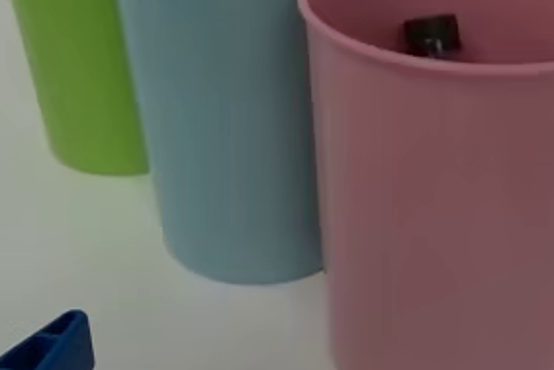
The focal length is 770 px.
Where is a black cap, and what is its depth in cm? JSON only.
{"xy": [429, 34], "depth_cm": 43.8}
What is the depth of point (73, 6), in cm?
54.3
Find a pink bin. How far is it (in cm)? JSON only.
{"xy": [461, 247], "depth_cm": 34.3}
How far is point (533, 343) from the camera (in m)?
0.379
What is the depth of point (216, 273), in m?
0.510
